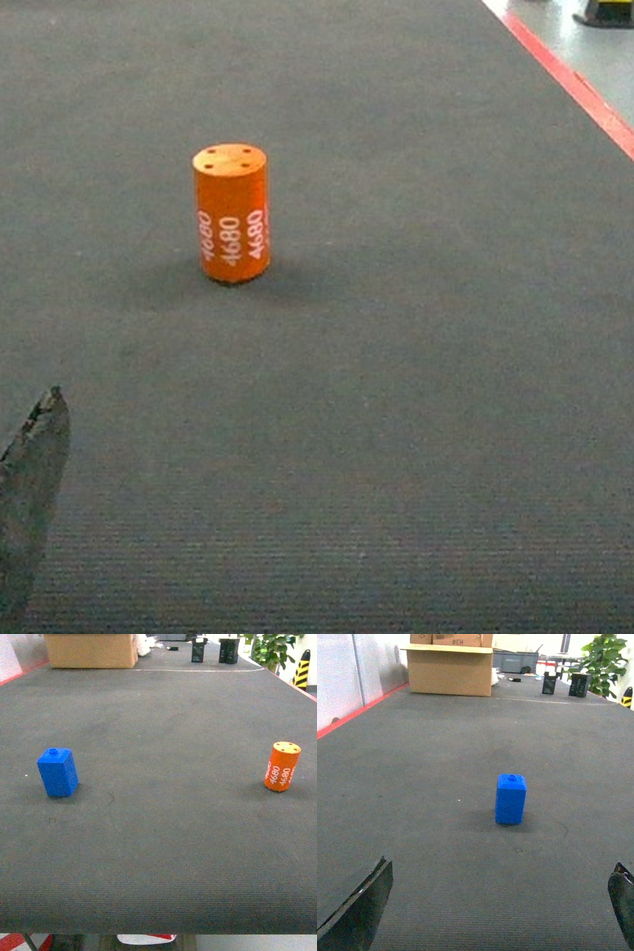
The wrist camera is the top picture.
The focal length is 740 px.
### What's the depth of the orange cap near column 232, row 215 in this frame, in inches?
~17.4 in

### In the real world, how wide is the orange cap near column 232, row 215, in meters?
~0.043 m

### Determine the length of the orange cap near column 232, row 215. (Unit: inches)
~3.4 in

